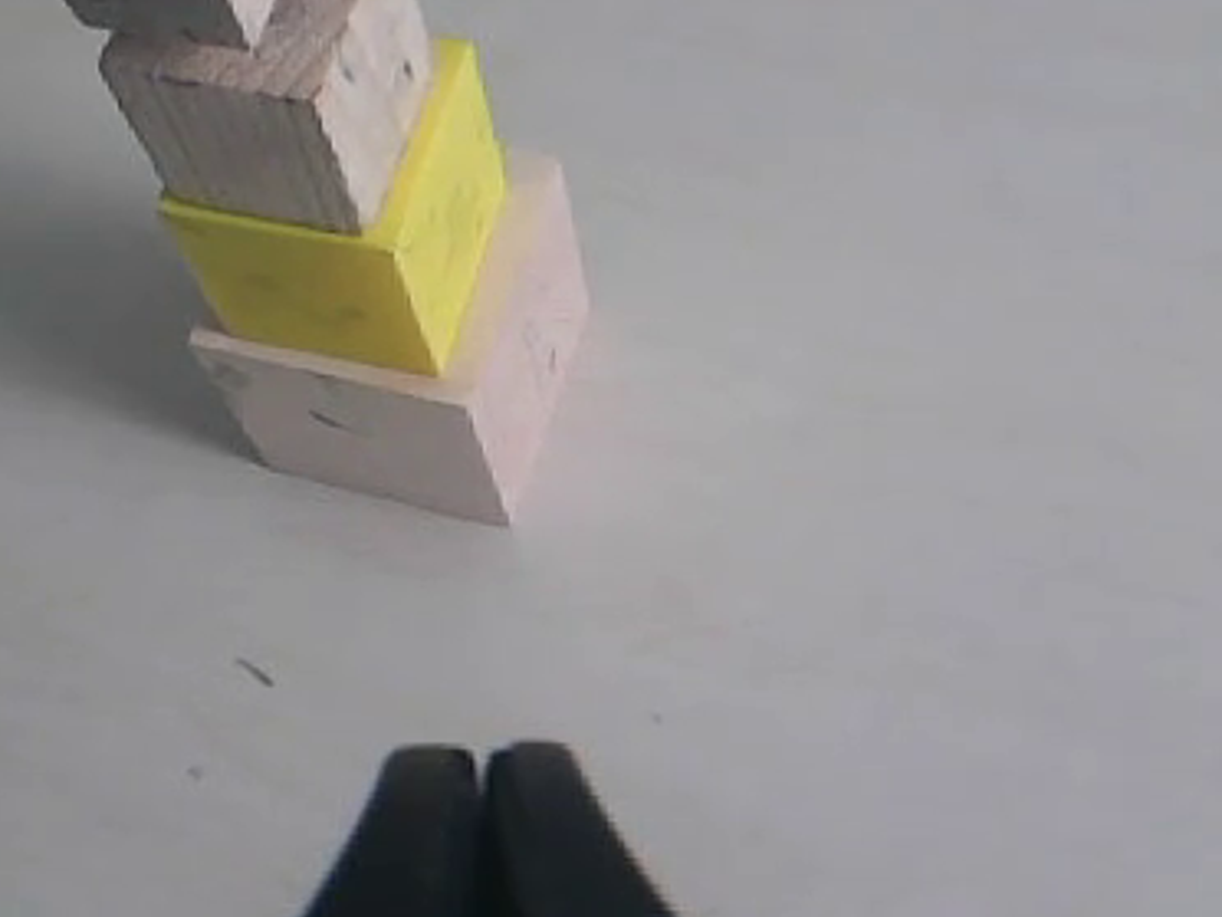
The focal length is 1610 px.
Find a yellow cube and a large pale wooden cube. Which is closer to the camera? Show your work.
Yellow cube: pixel (376, 297), depth ~ 37.8 cm
Large pale wooden cube: pixel (448, 445), depth ~ 43.0 cm
Compare the depths: 37.8 < 43.0
Closer to the camera: yellow cube
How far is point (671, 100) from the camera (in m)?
0.534
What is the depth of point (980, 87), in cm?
51.3
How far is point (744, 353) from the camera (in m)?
0.485
